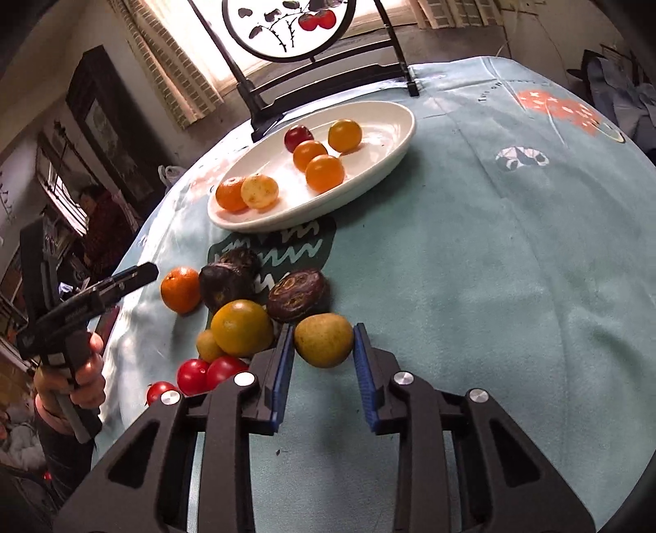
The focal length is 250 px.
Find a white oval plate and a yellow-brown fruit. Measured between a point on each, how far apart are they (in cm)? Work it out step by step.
White oval plate: pixel (392, 156), depth ≈ 17.5 cm
Yellow-brown fruit: pixel (323, 346), depth ≈ 10.7 cm
Difference in the image plane ≈ 13.1 cm
Depth difference = 17.5 - 10.7 = 6.8 cm
Distance = √(difference in the image plane² + depth difference²) = √(13.1² + 6.8²) = 14.8 cm
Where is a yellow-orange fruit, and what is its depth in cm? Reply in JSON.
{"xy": [242, 327], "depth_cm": 14.0}
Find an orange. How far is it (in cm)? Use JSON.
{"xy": [179, 288], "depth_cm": 20.3}
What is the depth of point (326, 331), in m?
0.109
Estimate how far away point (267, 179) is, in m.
0.245
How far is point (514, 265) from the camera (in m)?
0.117
